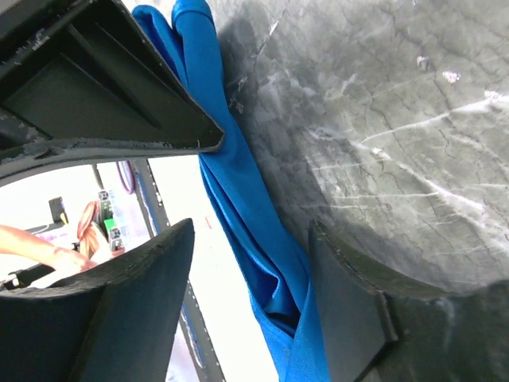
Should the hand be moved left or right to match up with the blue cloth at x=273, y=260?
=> right
